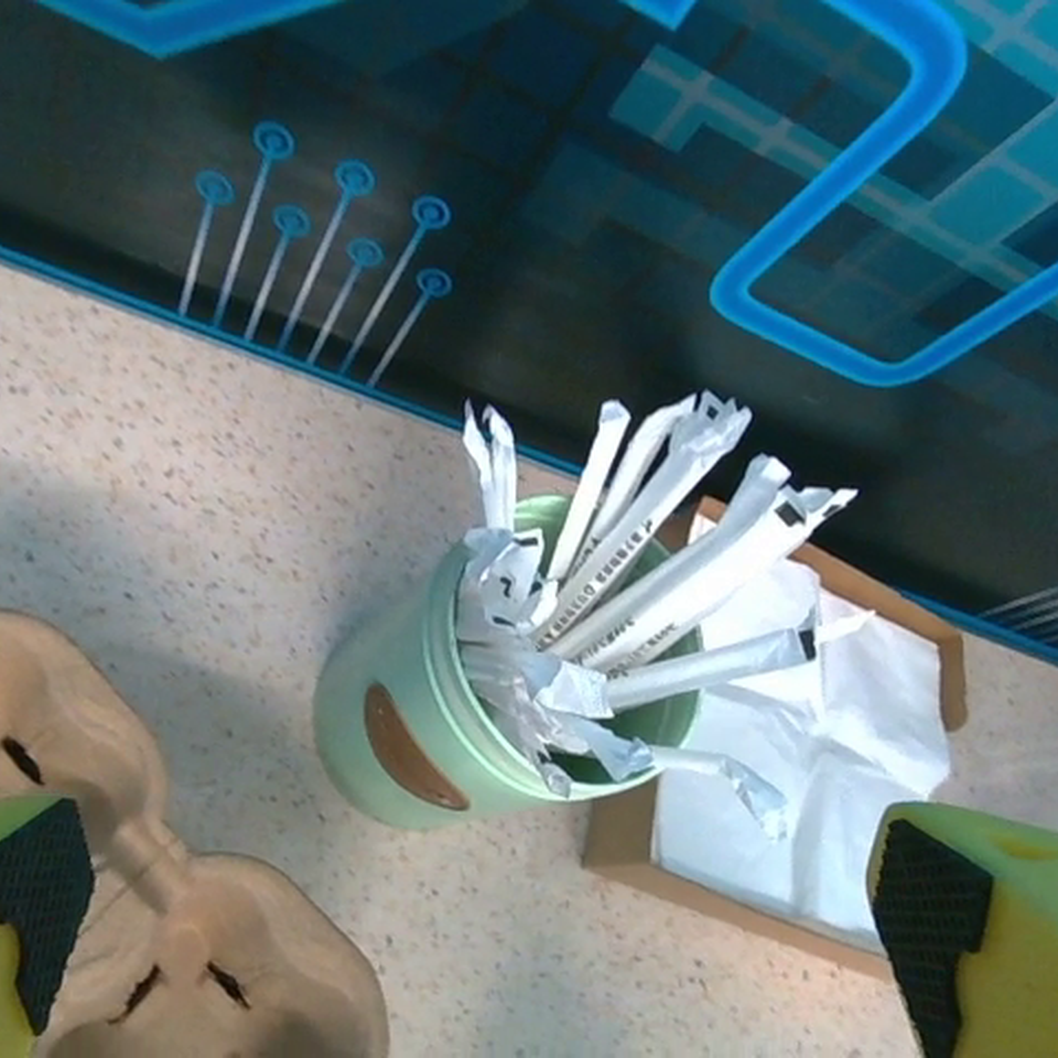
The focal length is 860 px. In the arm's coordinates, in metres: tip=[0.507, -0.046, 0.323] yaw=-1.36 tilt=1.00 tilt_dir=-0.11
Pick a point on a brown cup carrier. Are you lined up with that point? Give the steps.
Brown cup carrier: pixel (203, 957)
Spot straight below the gripper: (167, 907)
Error right in the image ≈ 0.020 m
Error up in the image ≈ -0.015 m
Image right, in the arm's axes = (cos(yaw), sin(yaw)) = (cos(-1.36), sin(-1.36)) = (0.209, -0.978)
Image up, in the arm's axes = (-sin(yaw), cos(yaw)) = (0.978, 0.209)
Move = error right × image right + error up × image up = 0.020 × (0.209, -0.978) + (-0.015) × (0.978, 0.209) = (-0.010, -0.023) m
Target = tip + move = (0.507, -0.046) + (-0.010, -0.023) = (0.497, -0.069) m
Length of the move = √((-0.010)² + (-0.023)²) = 0.025 m
Lined up (within 0.02 m)? 0.025 ≥ 0.02, so no
